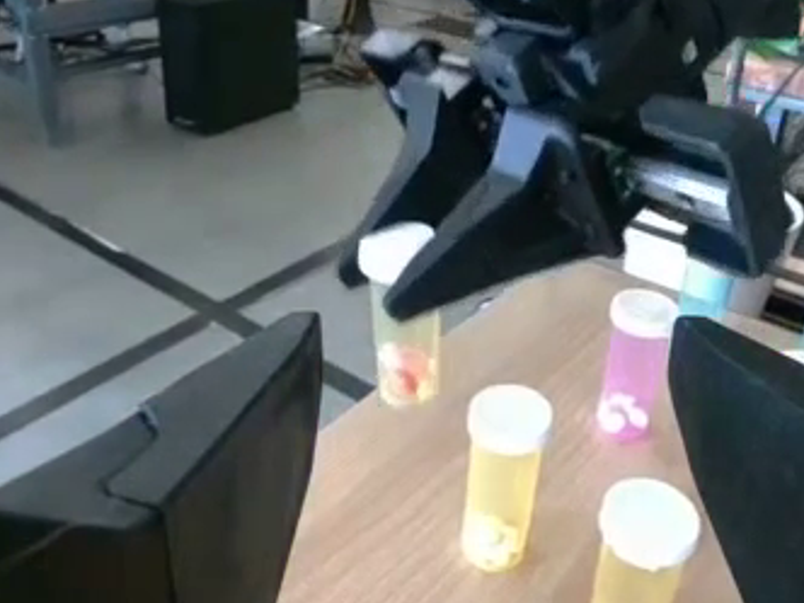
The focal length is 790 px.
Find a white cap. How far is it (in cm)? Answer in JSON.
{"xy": [647, 517], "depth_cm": 21.7}
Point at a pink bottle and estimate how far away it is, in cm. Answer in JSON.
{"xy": [642, 311], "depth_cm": 31.8}
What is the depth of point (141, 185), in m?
2.895
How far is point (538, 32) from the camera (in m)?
0.281
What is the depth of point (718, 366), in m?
0.093
